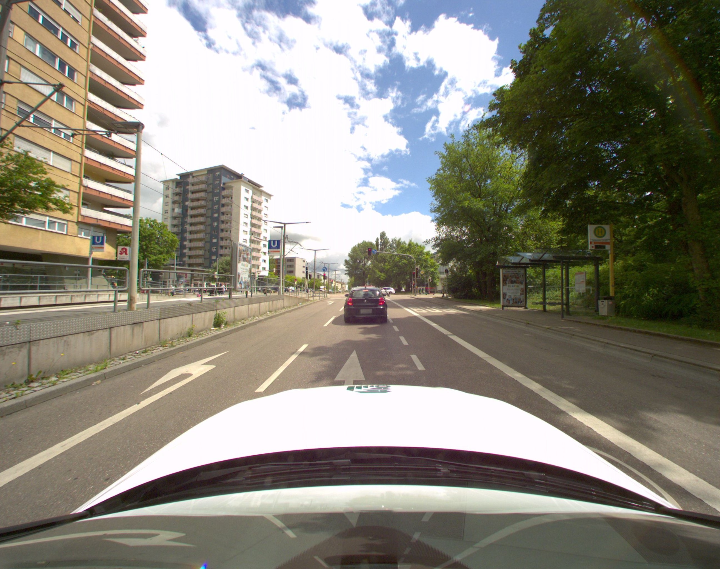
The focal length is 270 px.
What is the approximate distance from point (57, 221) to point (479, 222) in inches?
1405

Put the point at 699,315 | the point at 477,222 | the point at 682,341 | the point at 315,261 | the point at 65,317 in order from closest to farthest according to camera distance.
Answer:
the point at 65,317
the point at 682,341
the point at 699,315
the point at 477,222
the point at 315,261

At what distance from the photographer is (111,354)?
510cm

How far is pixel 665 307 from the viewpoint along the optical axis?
33.0ft

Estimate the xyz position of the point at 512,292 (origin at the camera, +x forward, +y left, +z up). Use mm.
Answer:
(14709, -8074, -527)

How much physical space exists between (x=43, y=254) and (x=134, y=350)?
99.4 ft

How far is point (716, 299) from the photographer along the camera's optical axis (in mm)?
8859

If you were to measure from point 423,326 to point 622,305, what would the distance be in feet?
33.3

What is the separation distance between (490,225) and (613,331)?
1434cm

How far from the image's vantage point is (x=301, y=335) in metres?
8.10

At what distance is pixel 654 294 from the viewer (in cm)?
1093

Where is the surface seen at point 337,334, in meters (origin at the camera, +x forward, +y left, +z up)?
(8.22, 0.84, -1.54)

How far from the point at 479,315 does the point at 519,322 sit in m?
3.27

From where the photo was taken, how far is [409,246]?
2554 inches

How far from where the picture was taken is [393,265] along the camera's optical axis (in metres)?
64.3

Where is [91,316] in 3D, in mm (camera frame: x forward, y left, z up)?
(4739, 4811, -578)

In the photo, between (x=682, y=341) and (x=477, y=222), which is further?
(x=477, y=222)

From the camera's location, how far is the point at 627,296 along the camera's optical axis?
1130 cm

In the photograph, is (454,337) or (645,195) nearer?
(454,337)

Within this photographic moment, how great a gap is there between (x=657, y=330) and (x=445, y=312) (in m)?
8.10

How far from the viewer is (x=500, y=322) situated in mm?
10550

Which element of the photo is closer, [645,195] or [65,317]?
[65,317]

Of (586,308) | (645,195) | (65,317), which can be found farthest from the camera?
(586,308)
